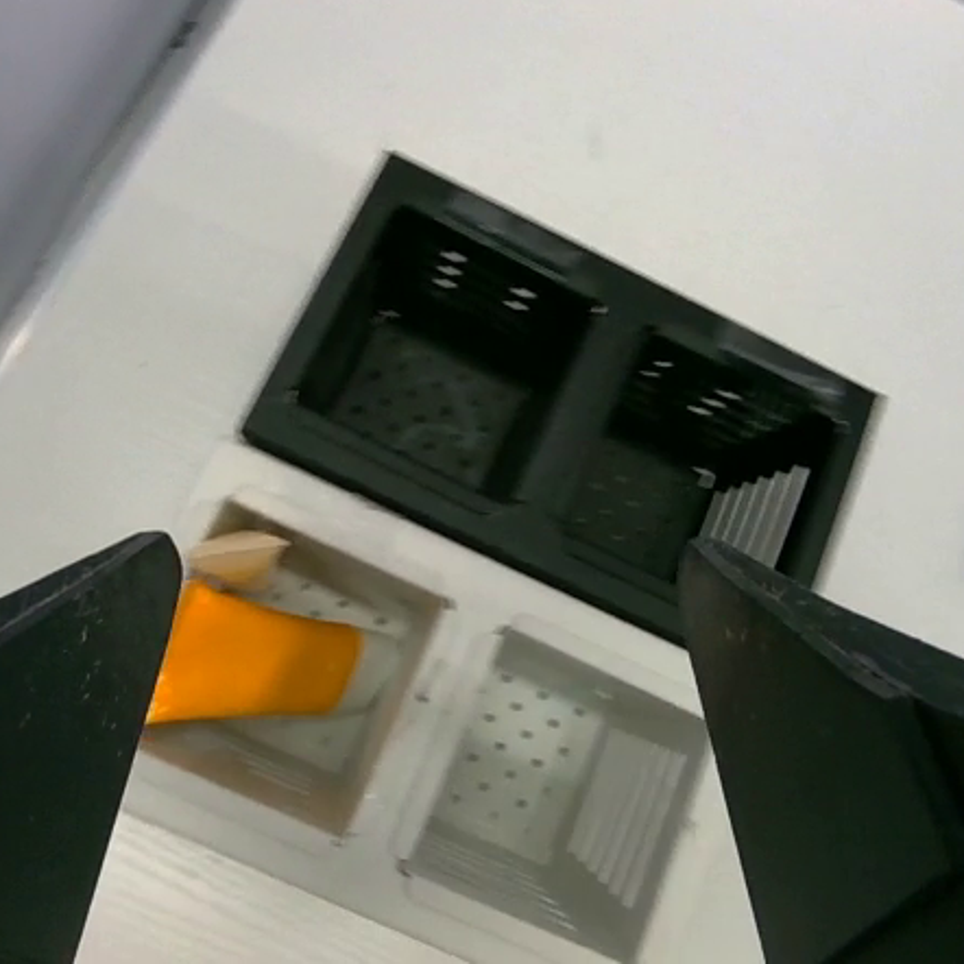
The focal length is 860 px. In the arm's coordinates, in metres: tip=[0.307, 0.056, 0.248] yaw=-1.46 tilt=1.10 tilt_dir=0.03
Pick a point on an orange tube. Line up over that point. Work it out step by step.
Orange tube: pixel (241, 661)
Spot straight below the gripper: (384, 588)
Error right in the image ≈ -0.043 m
Error up in the image ≈ -0.022 m
Image right, in the arm's axes = (cos(yaw), sin(yaw)) = (cos(-1.46), sin(-1.46)) = (0.111, -0.994)
Image up, in the arm's axes = (-sin(yaw), cos(yaw)) = (0.994, 0.111)
Move = error right × image right + error up × image up = -0.043 × (0.111, -0.994) + (-0.022) × (0.994, 0.111) = (-0.027, 0.040) m
New position = tip + move = (0.307, 0.056) + (-0.027, 0.040) = (0.280, 0.096) m
Length of the move = √((-0.027)² + 0.040²) = 0.048 m
Lined up already (within 0.02 m)? 0.048 ≥ 0.02, so no
